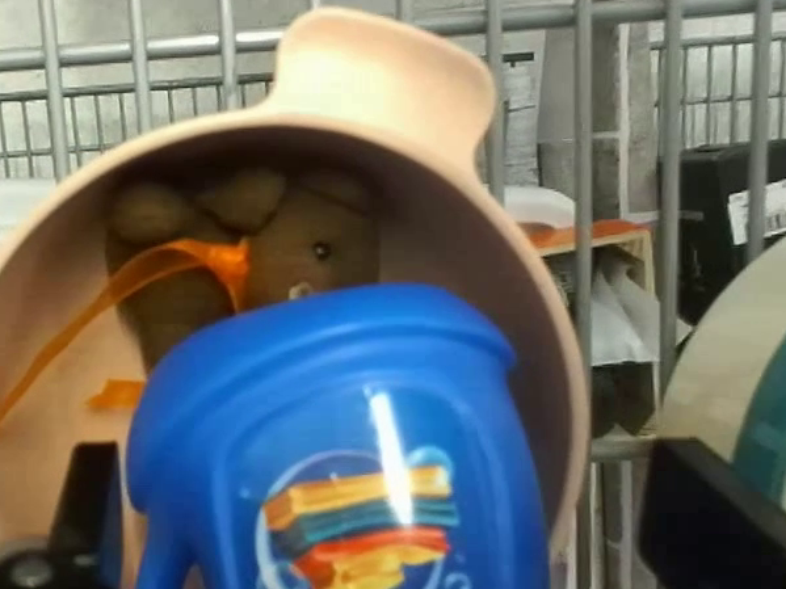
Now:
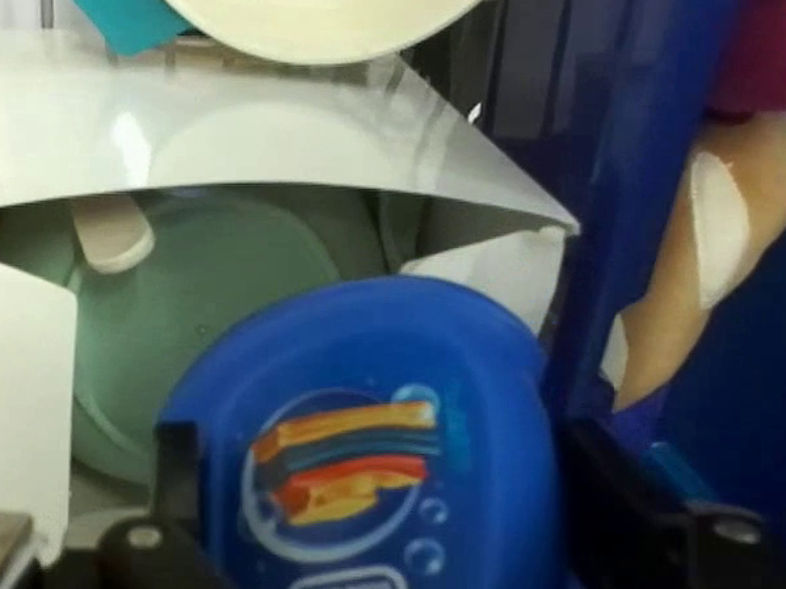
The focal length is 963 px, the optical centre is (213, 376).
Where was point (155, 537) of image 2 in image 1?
on the gripper
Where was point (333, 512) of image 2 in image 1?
moved
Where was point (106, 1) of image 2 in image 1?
out of view
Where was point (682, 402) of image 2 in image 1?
out of view
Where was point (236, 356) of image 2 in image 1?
moved
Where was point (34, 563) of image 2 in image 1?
on the gripper
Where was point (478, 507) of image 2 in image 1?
moved
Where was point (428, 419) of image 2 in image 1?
moved
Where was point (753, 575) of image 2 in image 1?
on the gripper
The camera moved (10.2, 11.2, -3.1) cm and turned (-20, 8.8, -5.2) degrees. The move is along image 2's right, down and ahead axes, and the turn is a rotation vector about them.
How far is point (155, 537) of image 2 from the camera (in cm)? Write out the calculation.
Same point in image 1: it moves with the camera, so can't triangulate
Estimated depth ~ 12.2 cm
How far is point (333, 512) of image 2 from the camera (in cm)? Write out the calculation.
Same point in image 1: it moved, so can't triangulate
Estimated depth ~ 14.9 cm
